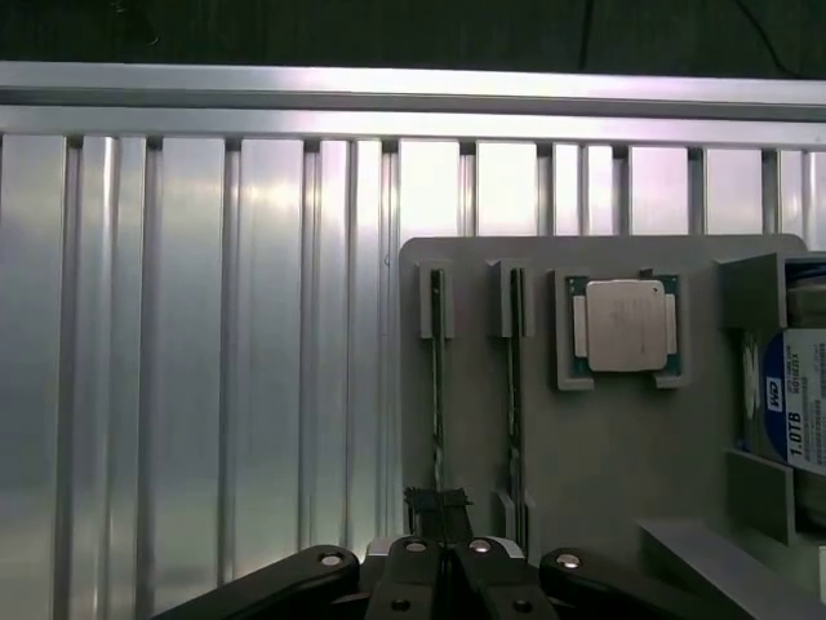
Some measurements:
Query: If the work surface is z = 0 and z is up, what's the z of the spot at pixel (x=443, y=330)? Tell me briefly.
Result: Its height is 1.3 inches.
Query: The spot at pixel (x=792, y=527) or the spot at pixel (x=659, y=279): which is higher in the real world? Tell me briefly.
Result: It's the spot at pixel (x=792, y=527).
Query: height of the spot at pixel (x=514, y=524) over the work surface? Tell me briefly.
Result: It's 1.0 inches up.
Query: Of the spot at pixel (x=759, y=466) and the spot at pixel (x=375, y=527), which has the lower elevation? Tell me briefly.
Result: It's the spot at pixel (x=375, y=527).
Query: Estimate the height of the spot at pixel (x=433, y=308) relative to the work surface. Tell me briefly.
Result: It's 1.1 inches up.
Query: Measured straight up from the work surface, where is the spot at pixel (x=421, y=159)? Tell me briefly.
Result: Its height is 0.0 inches.
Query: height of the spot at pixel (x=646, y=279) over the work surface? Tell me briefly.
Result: Its height is 0.6 inches.
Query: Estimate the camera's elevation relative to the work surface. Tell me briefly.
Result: It's 10.2 inches up.
